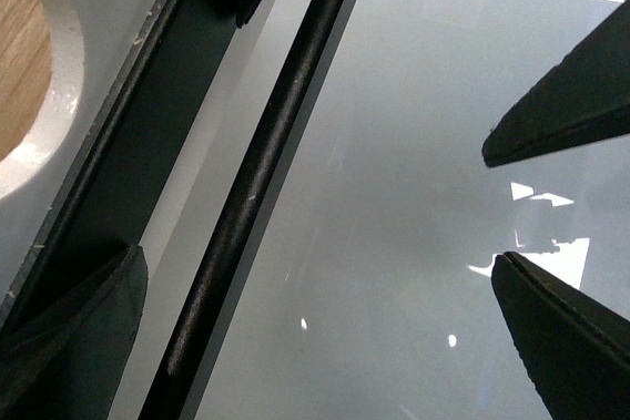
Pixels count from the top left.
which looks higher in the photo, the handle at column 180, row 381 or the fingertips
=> the fingertips
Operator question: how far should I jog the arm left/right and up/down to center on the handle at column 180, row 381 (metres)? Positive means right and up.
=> -0.026, -0.002
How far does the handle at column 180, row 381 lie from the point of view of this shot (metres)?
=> 0.078
